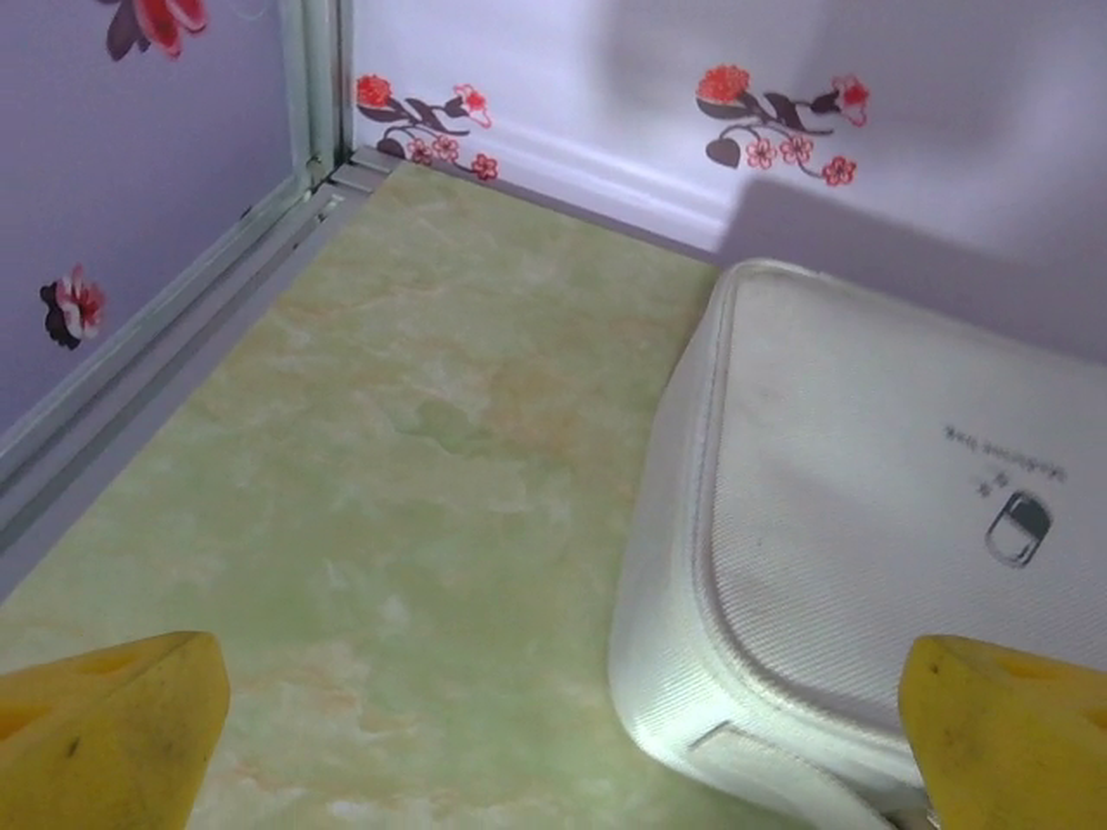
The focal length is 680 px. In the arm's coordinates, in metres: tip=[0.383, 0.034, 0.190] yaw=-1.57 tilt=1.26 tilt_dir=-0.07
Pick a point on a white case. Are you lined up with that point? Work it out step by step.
White case: at (874, 474)
Spot straight below the gripper: below the picture
Gap right in the picture ≈ 0.136 m
Gap up in the picture ≈ 0.112 m
Picture right, in the arm's axes = (cos(yaw), sin(yaw)) = (cos(-1.57), sin(-1.57)) = (0.001, -1.000)
Picture up, in the arm's axes = (-sin(yaw), cos(yaw)) = (1.000, 0.001)
Move = gap right × picture right + gap up × picture up = 0.136 × (0.001, -1.000) + 0.112 × (1.000, 0.001) = (0.112, -0.136) m
New position = tip + move = (0.383, 0.034) + (0.112, -0.136) = (0.495, -0.102) m
Length of the move = √(0.112² + (-0.136)²) = 0.176 m
Lined up (within 0.02 m)? 0.176 ≥ 0.02, so no
